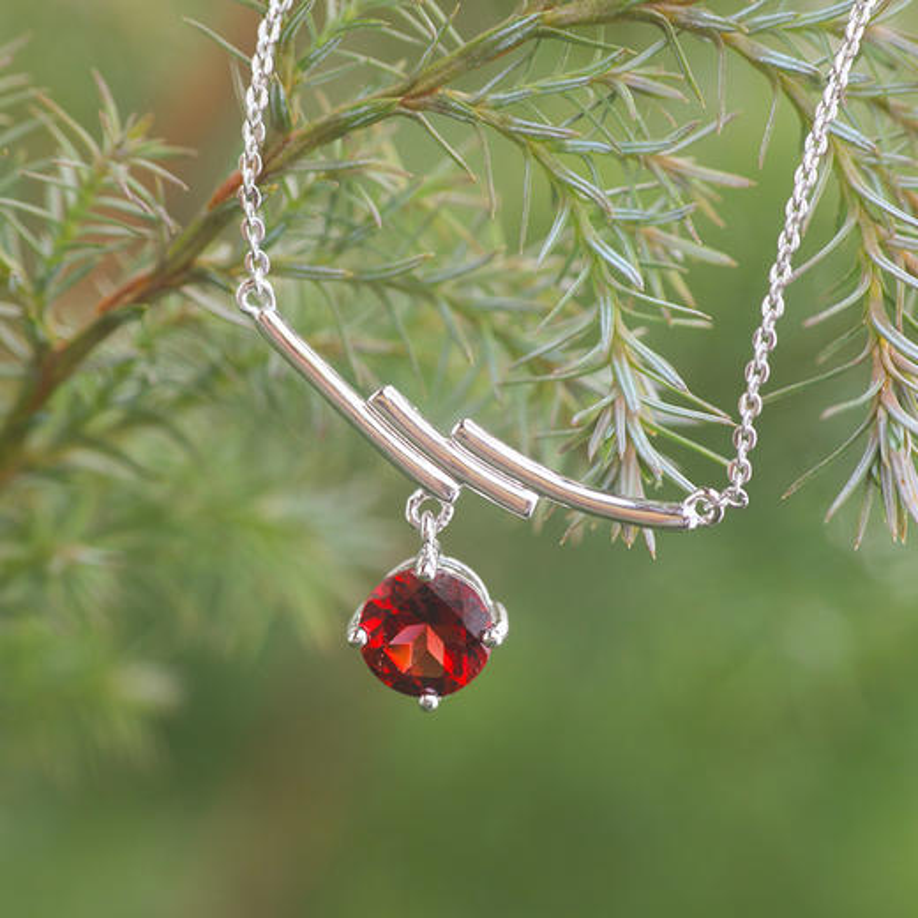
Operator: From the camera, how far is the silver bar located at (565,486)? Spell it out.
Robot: Four inches.
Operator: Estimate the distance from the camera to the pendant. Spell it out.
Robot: Four inches.
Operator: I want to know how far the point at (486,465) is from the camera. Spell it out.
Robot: Four inches.
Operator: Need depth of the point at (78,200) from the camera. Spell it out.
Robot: Four inches.
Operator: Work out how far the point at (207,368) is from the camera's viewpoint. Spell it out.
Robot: Four inches.
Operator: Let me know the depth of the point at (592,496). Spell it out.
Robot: Four inches.
